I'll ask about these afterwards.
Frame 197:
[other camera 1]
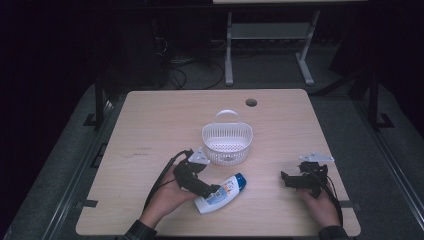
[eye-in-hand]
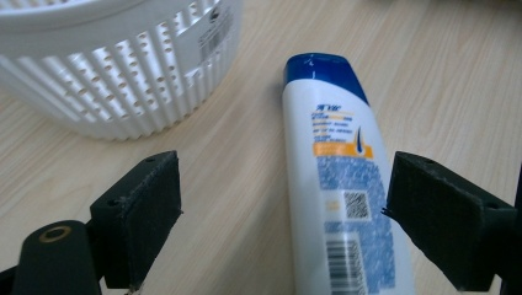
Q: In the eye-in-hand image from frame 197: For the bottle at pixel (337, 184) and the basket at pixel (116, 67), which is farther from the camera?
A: bottle
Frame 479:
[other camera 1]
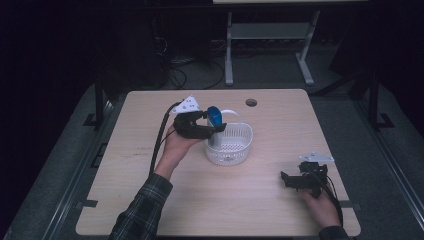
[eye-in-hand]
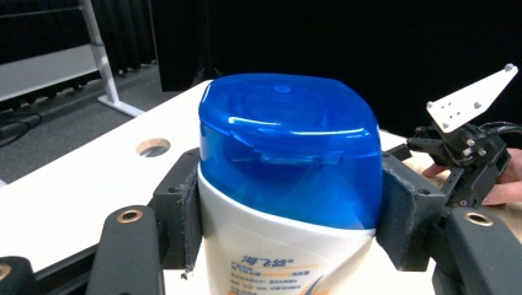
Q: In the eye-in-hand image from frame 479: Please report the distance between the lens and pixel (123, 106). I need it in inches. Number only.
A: 62.3
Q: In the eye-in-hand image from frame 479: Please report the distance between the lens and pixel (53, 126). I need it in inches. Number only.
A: 56.4
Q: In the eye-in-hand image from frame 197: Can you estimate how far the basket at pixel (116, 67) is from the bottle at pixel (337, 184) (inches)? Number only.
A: 4.4
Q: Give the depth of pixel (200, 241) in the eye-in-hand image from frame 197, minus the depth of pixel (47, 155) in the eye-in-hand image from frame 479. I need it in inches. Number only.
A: -43.1
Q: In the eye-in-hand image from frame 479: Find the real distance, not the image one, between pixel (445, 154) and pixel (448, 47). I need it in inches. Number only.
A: 21.8
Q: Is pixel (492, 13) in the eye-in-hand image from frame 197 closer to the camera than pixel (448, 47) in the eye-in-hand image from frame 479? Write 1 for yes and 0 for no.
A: 1
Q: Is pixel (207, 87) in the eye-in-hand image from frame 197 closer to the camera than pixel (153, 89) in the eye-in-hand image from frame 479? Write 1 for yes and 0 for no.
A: 1
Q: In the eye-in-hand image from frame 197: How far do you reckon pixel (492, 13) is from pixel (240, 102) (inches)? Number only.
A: 10.2
